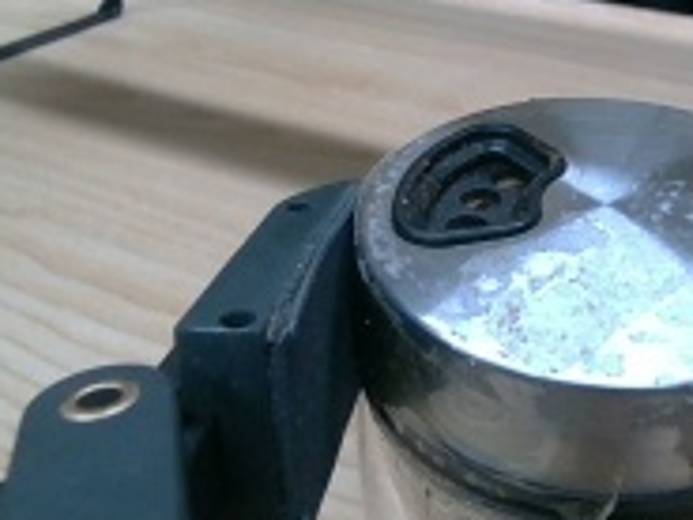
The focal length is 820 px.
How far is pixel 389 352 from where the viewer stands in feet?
0.258

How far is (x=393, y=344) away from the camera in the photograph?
7.7 cm

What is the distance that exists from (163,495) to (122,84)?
1.271 feet

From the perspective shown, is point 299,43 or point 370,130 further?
point 299,43

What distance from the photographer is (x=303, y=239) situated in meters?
0.085

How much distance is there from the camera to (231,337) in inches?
2.77

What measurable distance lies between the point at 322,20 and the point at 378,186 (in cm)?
41.5

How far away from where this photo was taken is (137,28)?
0.490 m

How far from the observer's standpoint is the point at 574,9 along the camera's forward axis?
1.542 feet

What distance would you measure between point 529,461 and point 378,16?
17.41 inches

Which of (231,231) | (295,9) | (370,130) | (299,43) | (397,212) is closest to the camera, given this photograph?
(397,212)

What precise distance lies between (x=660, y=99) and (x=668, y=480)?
13.06 inches

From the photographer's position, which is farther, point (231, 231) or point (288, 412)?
point (231, 231)

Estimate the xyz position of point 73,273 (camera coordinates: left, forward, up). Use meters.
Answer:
(0.086, 0.292, -0.003)

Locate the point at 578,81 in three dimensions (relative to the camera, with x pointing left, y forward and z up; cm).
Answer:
(-11.3, 38.6, 8.8)

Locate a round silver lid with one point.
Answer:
[612,250]

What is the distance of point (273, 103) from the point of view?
1.288 feet

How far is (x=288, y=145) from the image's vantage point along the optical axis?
355 millimetres
